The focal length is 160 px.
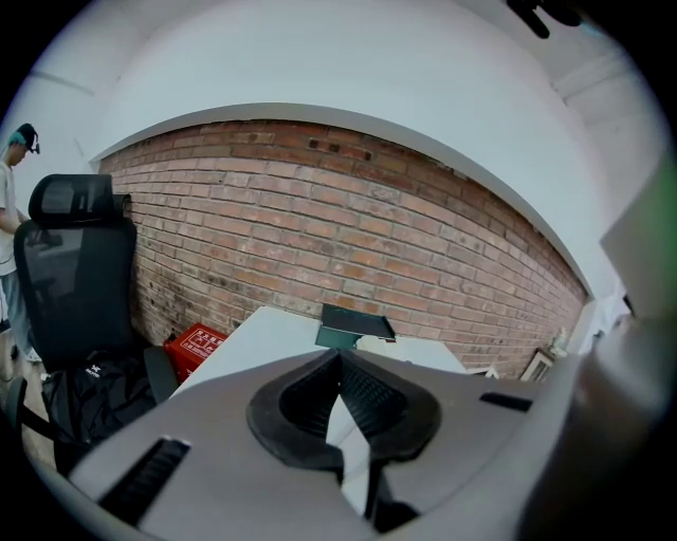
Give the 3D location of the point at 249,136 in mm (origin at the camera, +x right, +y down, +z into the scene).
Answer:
(-349, -524, 465)

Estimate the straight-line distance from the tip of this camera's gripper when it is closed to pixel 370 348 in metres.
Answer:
0.318

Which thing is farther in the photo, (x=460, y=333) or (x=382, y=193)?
(x=460, y=333)

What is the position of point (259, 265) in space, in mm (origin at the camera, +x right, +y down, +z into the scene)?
(-298, -19, 568)

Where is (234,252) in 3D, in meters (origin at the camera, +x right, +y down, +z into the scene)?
(-0.407, -0.073, 0.558)

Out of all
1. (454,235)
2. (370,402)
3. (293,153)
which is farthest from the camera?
(454,235)

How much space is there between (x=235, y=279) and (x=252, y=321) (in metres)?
0.214

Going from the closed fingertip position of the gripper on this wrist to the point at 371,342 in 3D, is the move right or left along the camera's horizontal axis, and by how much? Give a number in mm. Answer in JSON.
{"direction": "right", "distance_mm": 80}

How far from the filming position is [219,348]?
12.94 inches

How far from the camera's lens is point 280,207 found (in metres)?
0.524

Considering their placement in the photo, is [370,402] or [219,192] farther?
[219,192]

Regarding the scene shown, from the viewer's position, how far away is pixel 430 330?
0.615 meters

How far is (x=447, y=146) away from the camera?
0.343 meters

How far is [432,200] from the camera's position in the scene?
509mm

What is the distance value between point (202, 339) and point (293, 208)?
2.211ft

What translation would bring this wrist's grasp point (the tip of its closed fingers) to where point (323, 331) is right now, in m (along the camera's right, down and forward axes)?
(-0.053, 0.125, 0.340)

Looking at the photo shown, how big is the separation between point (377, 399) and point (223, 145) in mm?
861

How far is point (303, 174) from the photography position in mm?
501

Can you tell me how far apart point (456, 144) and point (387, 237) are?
378mm

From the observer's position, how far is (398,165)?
1.595 ft

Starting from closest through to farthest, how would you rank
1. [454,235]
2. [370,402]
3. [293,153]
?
[370,402] → [293,153] → [454,235]

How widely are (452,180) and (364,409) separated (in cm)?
72.9

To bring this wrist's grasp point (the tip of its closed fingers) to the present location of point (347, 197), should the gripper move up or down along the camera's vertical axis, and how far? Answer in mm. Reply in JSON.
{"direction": "up", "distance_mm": 306}

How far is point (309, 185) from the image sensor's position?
509 mm

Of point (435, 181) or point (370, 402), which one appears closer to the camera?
point (370, 402)

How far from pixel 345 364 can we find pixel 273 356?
0.368m

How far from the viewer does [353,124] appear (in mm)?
387
